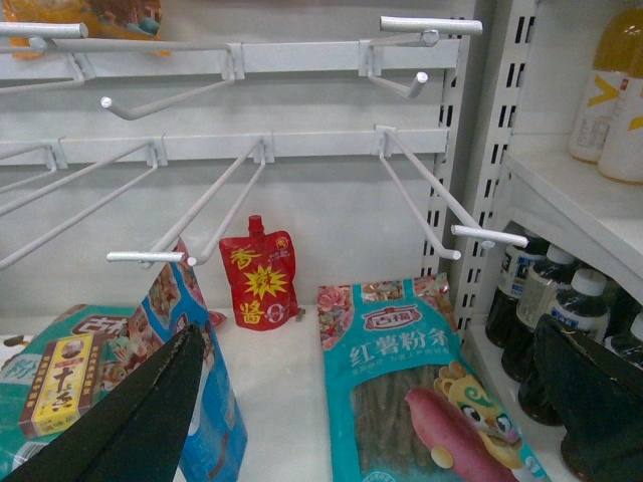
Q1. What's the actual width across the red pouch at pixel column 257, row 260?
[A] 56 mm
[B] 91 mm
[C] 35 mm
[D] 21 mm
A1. B

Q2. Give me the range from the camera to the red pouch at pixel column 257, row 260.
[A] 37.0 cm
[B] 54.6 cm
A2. B

